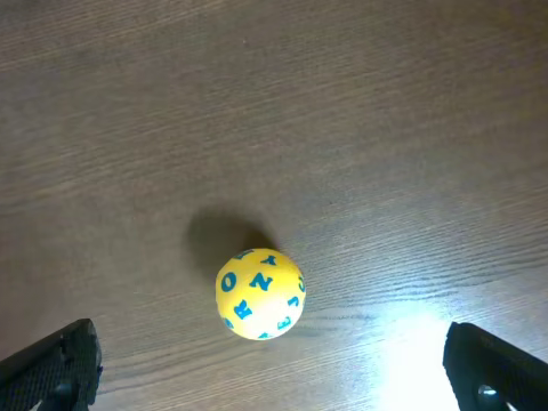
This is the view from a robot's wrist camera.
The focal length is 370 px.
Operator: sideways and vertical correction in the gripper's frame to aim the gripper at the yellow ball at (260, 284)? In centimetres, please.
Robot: left by 1.1 and down by 8.0
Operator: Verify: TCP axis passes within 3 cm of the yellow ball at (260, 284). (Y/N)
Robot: N
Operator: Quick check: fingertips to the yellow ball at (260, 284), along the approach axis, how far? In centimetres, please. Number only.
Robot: 13.0
